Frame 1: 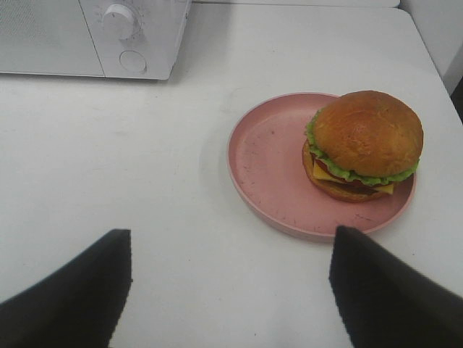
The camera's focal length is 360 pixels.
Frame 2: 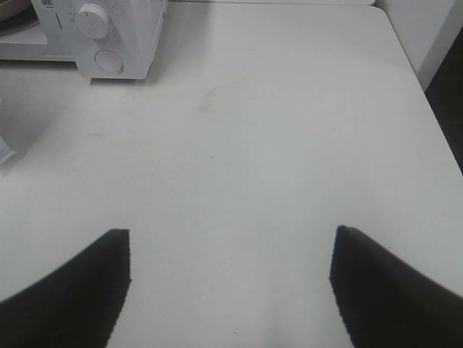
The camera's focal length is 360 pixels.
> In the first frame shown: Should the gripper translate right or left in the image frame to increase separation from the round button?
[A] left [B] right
B
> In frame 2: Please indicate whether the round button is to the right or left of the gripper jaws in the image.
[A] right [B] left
B
